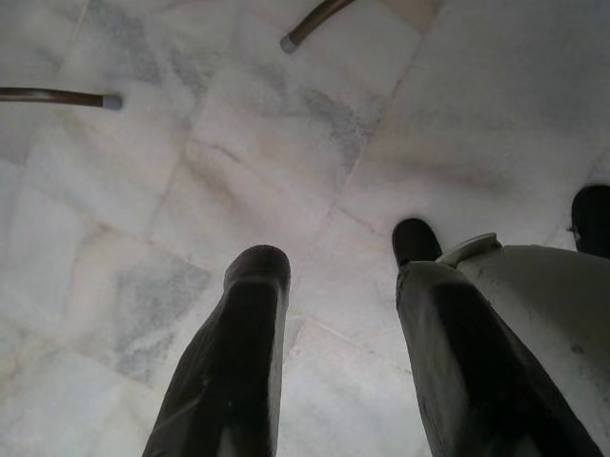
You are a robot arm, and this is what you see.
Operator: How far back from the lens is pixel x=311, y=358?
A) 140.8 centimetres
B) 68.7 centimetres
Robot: B)
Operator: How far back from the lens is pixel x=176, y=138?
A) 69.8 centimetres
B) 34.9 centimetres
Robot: A)
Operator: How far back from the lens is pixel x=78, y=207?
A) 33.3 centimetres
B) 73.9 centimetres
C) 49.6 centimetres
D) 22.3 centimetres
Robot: B)
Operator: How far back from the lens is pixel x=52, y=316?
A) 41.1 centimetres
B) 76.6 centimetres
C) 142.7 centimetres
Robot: B)
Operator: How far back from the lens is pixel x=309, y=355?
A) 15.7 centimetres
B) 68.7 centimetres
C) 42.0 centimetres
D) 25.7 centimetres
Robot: B)
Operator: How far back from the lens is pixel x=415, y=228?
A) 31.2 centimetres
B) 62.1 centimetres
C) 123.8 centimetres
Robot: B)
